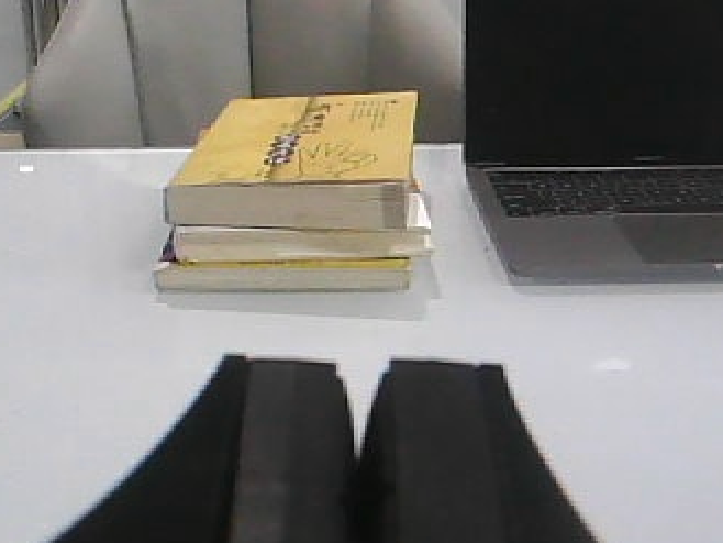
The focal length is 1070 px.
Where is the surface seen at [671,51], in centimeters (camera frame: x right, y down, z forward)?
(24.1, -17.1, 82.9)

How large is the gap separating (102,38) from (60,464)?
70.6 cm

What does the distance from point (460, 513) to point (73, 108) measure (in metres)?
1.027

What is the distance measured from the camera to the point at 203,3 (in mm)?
1160

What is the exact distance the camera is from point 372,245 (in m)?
0.645

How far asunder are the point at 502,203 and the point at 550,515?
0.680 meters

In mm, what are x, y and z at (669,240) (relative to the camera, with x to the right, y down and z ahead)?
(198, -20, 697)

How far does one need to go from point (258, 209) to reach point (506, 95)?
10.97 inches

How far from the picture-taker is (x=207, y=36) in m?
1.167

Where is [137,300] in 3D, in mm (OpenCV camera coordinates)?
(-133, 17, 641)

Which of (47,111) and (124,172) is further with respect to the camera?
(47,111)

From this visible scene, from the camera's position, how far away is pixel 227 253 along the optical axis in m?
0.646

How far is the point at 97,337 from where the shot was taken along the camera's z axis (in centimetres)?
59.6

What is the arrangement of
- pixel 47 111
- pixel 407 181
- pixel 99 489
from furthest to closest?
pixel 47 111, pixel 407 181, pixel 99 489

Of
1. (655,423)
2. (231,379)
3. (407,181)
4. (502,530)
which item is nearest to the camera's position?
(502,530)

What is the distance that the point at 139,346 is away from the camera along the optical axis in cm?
58.5

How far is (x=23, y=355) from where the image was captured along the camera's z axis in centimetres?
57.8

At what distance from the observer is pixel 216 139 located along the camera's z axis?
725mm

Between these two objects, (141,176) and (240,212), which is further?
(141,176)

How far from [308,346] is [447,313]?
3.41 inches

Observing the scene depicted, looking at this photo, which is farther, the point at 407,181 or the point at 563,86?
the point at 563,86

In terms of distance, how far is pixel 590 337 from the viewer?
23.42 inches

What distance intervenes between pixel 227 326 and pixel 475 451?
51.5 cm
